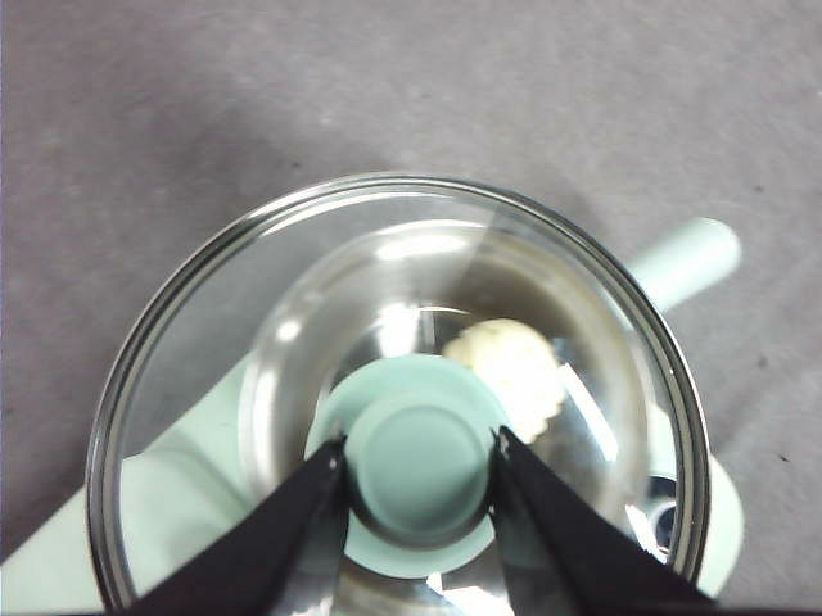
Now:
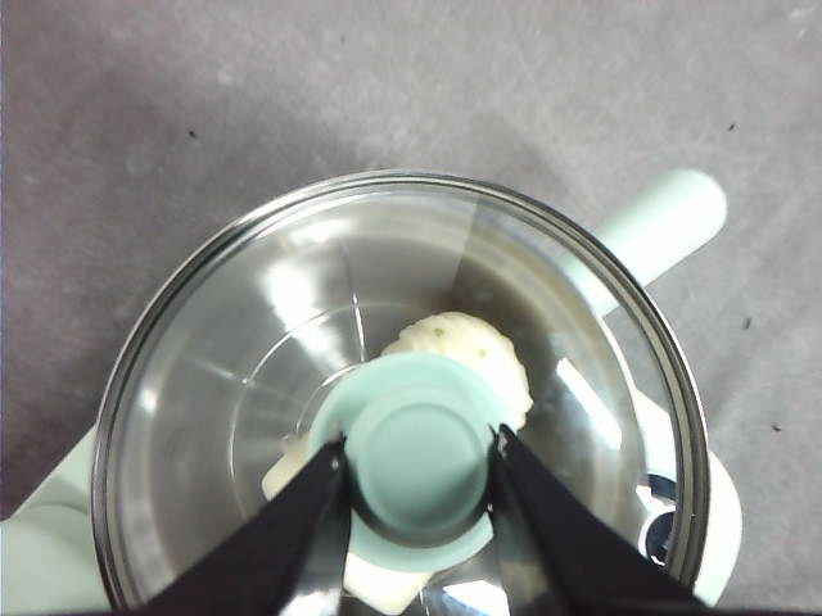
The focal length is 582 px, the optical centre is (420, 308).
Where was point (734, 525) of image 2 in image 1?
[734, 529]
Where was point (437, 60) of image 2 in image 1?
[502, 117]
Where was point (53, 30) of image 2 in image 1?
[192, 73]
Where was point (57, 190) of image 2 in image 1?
[185, 202]
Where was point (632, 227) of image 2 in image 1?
[655, 262]
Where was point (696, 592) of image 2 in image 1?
[696, 582]
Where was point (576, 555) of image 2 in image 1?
on the gripper
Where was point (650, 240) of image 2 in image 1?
[670, 273]
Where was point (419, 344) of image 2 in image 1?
[478, 338]
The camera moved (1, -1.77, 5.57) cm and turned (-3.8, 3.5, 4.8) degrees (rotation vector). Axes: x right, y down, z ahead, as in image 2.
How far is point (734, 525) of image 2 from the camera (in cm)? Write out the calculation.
Match in image 1: (734, 529)
Lens distortion: small
Corrected for the turn = (734, 529) rotated by (3.8, -3.5, -4.8) degrees = (698, 456)
Parallax in y = 456 − 525 = -69 px
Pixels from centre = 456 − 308 = 148 px
Depth = (focal length × move down − pixels from centre × move ahead) / parallax = (582 × (-1.77) − 148 × 5.57) / (-69) = (-1030.14 − 824.36) / (-69) = -1854.5 / (-69) = 26.9 cm
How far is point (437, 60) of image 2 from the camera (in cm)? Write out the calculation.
Match in image 1: (502, 117)
Lens distortion: small
Corrected for the turn = (502, 117) rotated by (3.8, -3.5, -4.8) degrees = (449, 70)
Parallax in x = 449 − 437 = 12 px
Pixels from centre = 449 − 420 = 29 px
Depth = (focal length × move right − pixels from centre × move ahead) / parallax = (582 × 1 − 29 × 5.57) / 12 = (582 − 161.53) / 12 = 420.47 / 12 = 35.0 cm
